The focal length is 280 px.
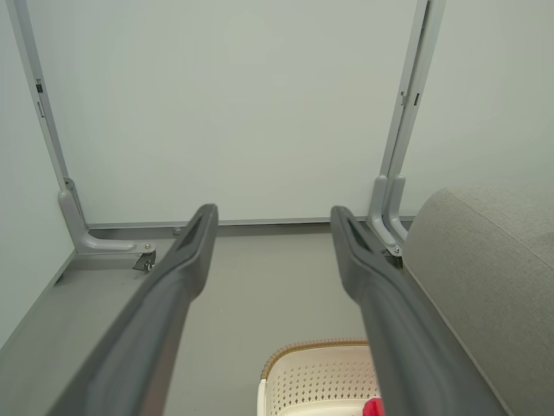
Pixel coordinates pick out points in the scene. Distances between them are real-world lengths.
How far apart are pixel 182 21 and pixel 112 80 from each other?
0.23 m

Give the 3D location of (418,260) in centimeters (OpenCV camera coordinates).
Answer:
(33.8, 12.6, 69.1)

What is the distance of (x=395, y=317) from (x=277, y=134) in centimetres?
79.8

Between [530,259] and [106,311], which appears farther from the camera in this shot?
[106,311]

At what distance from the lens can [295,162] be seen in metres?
0.88

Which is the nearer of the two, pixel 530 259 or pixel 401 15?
pixel 530 259

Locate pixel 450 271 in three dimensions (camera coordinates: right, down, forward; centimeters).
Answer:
(35.0, 12.8, 57.8)

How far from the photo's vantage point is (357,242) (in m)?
0.09

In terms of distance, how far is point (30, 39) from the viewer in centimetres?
59.5

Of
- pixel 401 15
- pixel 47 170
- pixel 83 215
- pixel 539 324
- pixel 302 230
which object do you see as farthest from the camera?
pixel 302 230

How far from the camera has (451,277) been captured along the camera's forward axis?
574 mm

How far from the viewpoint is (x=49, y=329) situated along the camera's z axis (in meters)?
0.63

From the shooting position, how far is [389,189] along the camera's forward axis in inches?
38.37

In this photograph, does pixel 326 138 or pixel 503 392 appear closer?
pixel 503 392

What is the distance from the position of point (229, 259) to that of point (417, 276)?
526 millimetres

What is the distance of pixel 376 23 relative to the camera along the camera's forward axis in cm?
72.7

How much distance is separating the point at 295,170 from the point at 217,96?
32.1 cm

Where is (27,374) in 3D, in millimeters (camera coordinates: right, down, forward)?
(-513, 345, 540)

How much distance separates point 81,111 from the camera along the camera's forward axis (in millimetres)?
703

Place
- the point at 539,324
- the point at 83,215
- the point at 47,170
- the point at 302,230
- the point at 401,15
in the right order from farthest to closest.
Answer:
the point at 302,230, the point at 83,215, the point at 401,15, the point at 47,170, the point at 539,324

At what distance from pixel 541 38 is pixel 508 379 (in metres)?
0.96

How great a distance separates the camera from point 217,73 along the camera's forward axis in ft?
2.36

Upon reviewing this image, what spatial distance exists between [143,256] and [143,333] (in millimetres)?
818
